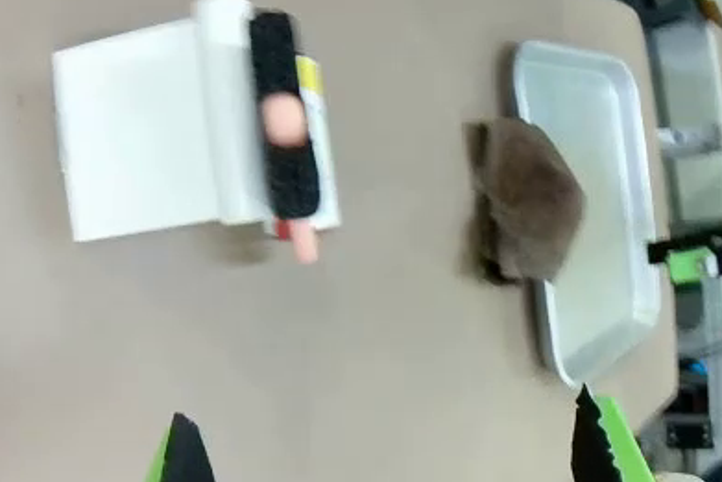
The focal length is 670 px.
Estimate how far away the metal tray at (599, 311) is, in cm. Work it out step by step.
True size ~ 36.9 cm
Edges: (573, 48), (605, 367)
Size in pixels = sqrt((605 - 573)**2 + (367 - 48)**2) = 321 px
Distance from the camera = focal length * true size / size in pixels = 670 * 36.9 / 321 = 77.0 cm
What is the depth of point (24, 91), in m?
0.31
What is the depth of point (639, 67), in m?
0.94
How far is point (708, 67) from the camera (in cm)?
344.1
